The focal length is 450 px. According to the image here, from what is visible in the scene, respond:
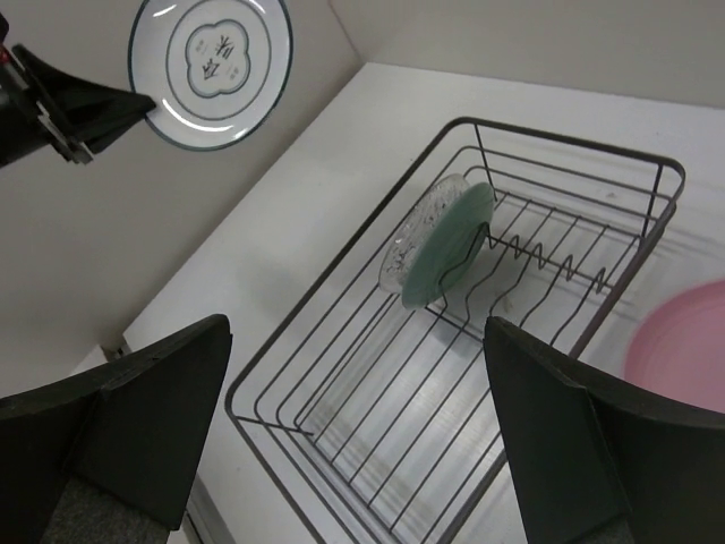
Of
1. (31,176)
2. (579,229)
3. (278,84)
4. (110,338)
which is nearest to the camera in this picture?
(278,84)

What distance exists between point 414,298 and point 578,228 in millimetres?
203

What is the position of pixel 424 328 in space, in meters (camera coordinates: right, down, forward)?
(0.059, 0.067, 0.507)

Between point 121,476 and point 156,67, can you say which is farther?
point 156,67

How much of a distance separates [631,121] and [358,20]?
509mm

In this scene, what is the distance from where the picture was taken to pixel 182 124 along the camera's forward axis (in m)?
0.432

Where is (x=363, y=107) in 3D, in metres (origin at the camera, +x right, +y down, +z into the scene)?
(-0.017, -0.295, 0.811)

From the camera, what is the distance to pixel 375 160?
0.713 m

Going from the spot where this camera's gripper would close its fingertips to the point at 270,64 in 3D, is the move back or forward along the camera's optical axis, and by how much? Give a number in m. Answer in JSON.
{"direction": "forward", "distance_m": 0.252}

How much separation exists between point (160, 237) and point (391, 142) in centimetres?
43.8

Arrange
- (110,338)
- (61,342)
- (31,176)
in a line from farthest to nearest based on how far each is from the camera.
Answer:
(110,338) → (61,342) → (31,176)

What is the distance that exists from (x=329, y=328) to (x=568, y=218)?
0.316 m

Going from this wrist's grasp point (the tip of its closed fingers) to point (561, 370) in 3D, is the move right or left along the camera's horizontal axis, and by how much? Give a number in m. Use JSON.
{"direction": "right", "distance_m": 0.046}

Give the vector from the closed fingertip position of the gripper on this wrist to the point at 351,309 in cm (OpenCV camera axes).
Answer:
(-2.1, 3.4, 42.5)

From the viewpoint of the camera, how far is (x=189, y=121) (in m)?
0.432

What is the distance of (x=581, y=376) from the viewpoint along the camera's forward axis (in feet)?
0.298

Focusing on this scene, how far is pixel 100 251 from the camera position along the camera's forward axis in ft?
2.386

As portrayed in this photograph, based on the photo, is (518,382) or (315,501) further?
(315,501)

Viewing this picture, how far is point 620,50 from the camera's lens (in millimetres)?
504

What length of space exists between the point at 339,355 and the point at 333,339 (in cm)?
2.3

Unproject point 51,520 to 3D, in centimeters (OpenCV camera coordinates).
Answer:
(-5.1, 4.0, 7.0)

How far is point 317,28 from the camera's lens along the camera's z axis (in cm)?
82.2

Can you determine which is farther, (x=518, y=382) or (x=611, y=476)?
(x=518, y=382)

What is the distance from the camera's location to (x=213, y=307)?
2.314 ft

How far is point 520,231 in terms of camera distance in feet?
1.690

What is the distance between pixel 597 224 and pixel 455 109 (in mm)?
313

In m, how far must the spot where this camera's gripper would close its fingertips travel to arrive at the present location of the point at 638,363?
0.337
